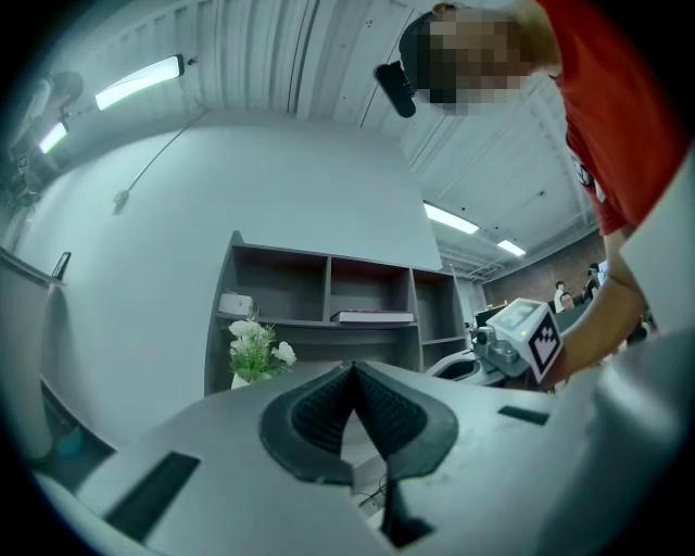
At what distance from the camera does the spot at x=422, y=163 appear? 171.3 centimeters
What distance is the spot at x=421, y=248 from the camera at? 87.4 centimeters
Is the spot at x=446, y=285 farther from the camera than the spot at x=380, y=167, or is it the other way around? the spot at x=380, y=167
